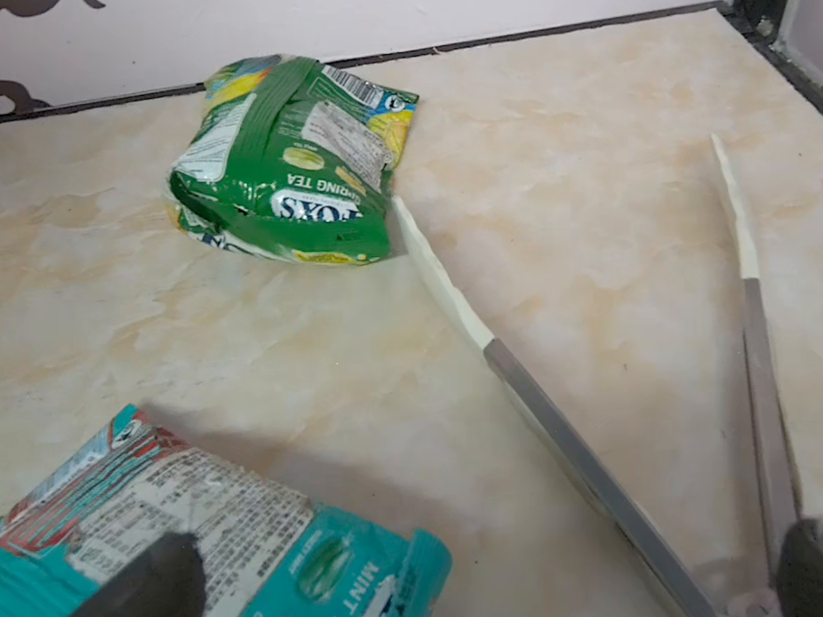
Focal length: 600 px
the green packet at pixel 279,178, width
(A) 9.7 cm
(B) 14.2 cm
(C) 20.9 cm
A
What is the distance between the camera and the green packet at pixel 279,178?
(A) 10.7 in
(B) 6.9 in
A
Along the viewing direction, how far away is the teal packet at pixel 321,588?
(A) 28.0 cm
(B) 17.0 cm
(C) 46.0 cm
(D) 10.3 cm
B
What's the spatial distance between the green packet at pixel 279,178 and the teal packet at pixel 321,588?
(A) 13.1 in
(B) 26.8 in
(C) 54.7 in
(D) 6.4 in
D
